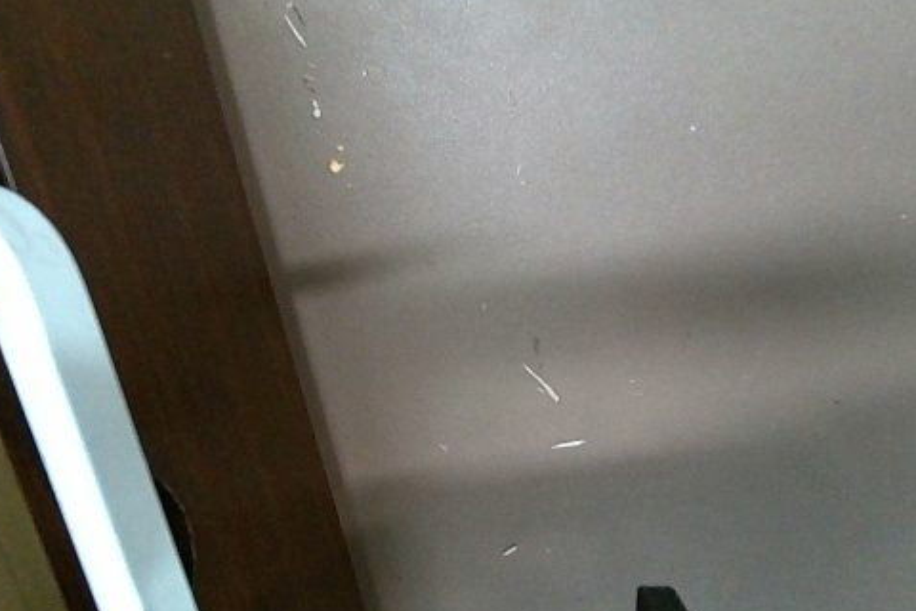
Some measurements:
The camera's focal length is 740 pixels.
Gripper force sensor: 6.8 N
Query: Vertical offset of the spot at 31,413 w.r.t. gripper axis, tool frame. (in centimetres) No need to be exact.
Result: 5 centimeters up
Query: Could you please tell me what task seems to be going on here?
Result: It may be the cleaning of a grey surface scattered with small bits of debris, though no action is clearly shown.
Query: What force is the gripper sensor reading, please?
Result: 6.8 N
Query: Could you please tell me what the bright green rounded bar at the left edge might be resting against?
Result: The rounded bar at the left is actually white or pale bluish, not bright green, and it appears in front of a dark brown panel.
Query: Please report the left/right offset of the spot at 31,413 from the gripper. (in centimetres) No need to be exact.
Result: 5 centimeters left
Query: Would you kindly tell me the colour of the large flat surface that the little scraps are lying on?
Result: Greyish brown
